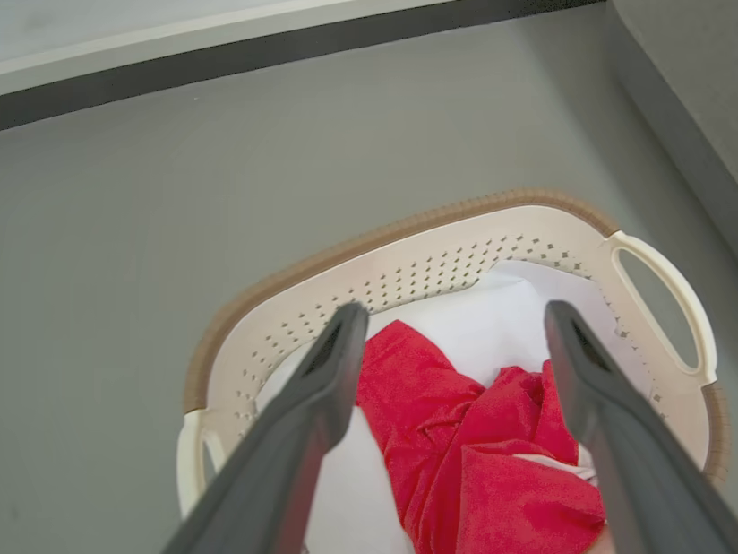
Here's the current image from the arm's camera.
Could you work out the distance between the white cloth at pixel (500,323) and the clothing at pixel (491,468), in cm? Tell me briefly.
Roughly 14.4cm in a straight line.
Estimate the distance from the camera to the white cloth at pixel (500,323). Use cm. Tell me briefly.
Roughly 36.8cm.
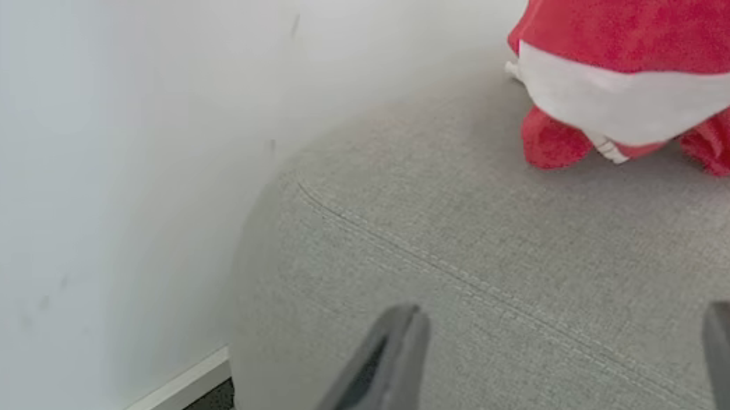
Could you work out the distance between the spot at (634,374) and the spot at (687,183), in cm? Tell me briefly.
Roughly 14.6cm in a straight line.
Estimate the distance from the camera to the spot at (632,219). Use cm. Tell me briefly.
Roughly 37.2cm.
